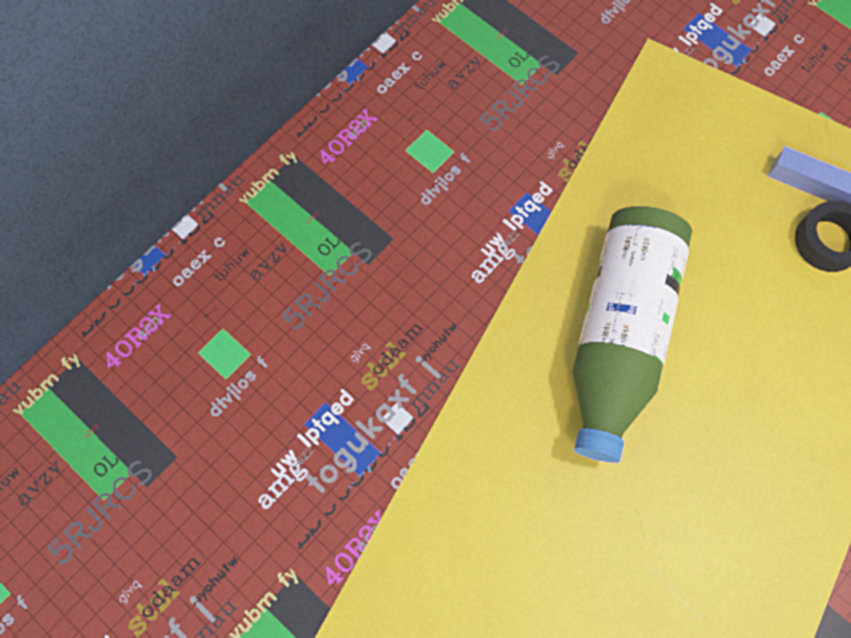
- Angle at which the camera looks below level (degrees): 72°
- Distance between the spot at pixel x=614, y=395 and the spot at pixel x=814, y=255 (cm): 20 centimetres
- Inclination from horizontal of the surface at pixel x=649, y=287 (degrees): 8°
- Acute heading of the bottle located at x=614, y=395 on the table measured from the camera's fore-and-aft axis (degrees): 17°
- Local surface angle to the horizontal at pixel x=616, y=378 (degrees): 26°
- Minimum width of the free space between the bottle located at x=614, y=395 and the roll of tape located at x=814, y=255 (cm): 9 centimetres
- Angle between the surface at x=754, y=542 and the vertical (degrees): 90°
